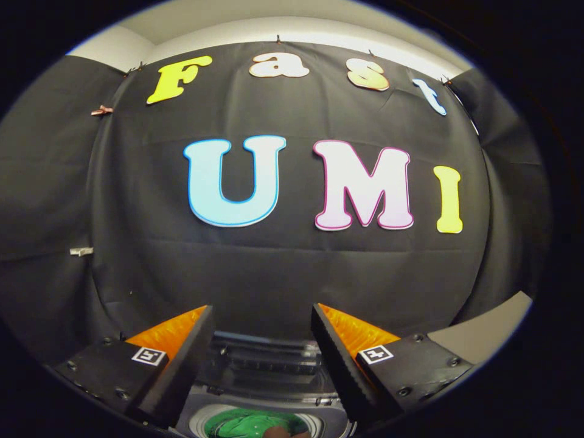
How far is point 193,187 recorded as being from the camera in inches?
21.83

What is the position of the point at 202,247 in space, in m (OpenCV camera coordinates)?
(-0.271, 0.101, 0.560)

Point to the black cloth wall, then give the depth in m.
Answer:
[266, 267], 0.575 m

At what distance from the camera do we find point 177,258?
0.553m

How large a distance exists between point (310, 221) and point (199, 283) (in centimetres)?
41.7

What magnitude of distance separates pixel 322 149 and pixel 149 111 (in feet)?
2.320

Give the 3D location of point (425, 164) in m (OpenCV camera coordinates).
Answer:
(0.509, -0.235, 0.597)

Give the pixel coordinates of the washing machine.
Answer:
(266, 365)

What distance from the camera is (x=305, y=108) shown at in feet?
1.900

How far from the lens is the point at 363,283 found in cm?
59.5

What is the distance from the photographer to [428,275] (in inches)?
23.65

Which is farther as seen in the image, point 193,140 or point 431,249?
point 431,249

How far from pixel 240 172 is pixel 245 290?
41.6 centimetres

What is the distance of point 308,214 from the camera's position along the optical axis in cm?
58.4

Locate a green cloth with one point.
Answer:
(250, 423)

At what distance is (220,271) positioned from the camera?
1.850 ft

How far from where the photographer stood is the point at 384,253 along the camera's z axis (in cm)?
59.8

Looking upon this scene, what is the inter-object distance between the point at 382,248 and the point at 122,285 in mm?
994

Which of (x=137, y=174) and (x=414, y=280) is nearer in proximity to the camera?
(x=137, y=174)
